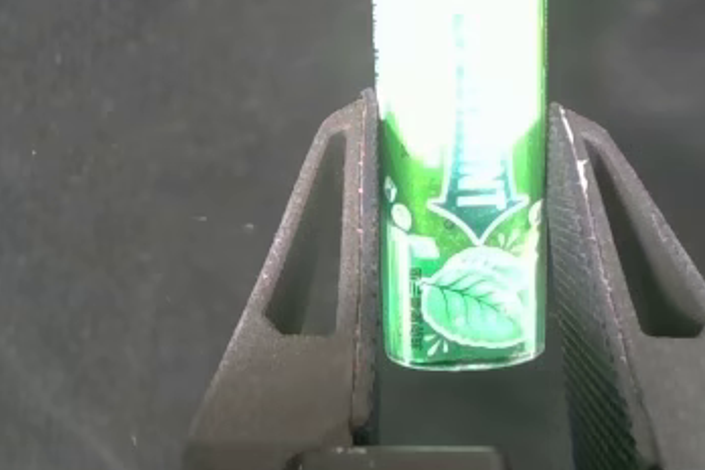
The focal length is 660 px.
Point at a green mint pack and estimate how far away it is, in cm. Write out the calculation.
Pixel: (456, 31)
Endpoints: (383, 137), (545, 137)
Span in the image = 545 − 383 = 162 px
Real span ≈ 2.7 cm
Distance = focal length × real span ÷ span in the image = 660 × 2.7 ÷ 162 = 11.0 cm
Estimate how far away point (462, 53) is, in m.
0.104
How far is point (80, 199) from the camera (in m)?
0.136
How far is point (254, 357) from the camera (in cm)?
7.6
